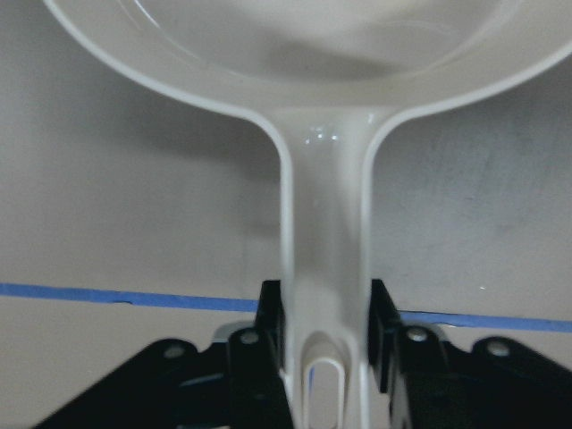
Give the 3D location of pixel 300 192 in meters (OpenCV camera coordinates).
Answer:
(0.004, -0.008, 0.152)

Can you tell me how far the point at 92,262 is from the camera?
25.3cm

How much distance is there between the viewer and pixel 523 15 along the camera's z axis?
162 mm

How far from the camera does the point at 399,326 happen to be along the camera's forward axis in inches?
4.51

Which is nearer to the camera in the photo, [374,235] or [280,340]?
[280,340]

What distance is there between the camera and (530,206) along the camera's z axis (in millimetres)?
250

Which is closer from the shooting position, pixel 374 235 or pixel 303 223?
pixel 303 223

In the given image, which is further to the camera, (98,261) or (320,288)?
(98,261)

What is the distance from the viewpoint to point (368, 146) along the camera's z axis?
0.15 m

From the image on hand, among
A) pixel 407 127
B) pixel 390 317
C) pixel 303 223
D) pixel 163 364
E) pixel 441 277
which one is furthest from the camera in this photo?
pixel 441 277

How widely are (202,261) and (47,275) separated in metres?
0.10

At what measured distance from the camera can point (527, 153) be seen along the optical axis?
0.791 ft

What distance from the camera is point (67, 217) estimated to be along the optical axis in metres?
0.25

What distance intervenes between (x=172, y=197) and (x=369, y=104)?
0.14m

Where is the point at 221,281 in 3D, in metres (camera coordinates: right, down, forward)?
(-0.044, 0.043, 0.263)

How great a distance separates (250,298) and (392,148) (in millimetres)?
128

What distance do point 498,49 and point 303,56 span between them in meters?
0.08

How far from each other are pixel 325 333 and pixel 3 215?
211mm

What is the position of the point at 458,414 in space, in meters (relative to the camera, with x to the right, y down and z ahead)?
(0.032, 0.038, 0.079)

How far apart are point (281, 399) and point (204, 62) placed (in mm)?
146

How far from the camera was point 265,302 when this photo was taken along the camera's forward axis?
13.5 cm

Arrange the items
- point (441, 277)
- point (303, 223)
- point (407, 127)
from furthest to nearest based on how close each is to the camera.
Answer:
point (441, 277) > point (407, 127) > point (303, 223)

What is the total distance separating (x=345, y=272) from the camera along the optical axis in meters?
0.15
